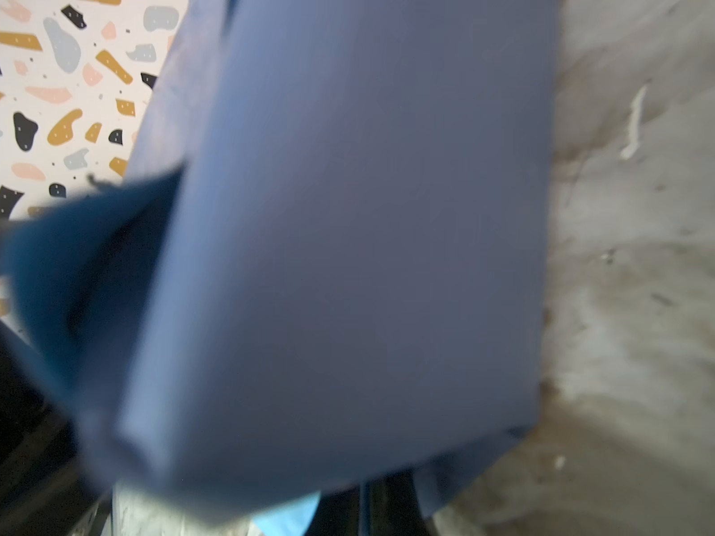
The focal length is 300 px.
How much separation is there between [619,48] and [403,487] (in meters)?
0.118

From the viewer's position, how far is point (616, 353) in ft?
0.207

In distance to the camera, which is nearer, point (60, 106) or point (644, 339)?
point (644, 339)

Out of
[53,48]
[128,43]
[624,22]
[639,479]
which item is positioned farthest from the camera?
[128,43]

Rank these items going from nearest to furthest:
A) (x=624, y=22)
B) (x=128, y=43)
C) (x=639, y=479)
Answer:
(x=639, y=479), (x=624, y=22), (x=128, y=43)

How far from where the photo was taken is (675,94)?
0.067 metres

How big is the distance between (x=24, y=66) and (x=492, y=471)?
72.5cm

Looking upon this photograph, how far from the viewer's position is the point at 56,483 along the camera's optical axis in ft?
0.247

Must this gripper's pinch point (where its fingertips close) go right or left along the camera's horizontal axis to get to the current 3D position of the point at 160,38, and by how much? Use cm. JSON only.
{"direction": "left", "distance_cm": 34.8}

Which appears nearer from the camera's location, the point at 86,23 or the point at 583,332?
the point at 583,332

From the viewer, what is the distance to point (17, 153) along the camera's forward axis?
0.472 metres

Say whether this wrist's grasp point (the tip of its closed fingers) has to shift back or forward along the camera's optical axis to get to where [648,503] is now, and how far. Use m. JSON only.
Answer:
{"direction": "back", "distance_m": 0.040}

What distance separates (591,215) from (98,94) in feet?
2.299

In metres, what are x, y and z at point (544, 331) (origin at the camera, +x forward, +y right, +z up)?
(0.074, 0.047, -0.015)

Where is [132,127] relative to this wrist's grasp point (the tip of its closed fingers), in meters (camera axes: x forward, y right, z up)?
(0.447, -0.399, 0.283)

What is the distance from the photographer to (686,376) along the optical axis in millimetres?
55

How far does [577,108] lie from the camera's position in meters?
0.081

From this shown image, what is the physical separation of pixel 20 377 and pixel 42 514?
5.9 centimetres

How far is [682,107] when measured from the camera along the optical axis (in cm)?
6.5

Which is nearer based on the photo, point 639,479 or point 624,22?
point 639,479

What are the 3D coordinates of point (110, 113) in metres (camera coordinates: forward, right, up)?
(0.521, -0.418, 0.247)

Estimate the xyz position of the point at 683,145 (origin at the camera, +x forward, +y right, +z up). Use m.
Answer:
(0.063, 0.072, 0.025)

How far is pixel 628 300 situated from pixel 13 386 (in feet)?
0.603

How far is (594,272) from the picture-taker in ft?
0.228

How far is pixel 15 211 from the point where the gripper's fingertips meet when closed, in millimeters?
676

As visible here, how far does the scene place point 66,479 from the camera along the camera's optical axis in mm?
76

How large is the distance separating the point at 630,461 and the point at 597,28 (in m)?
0.104
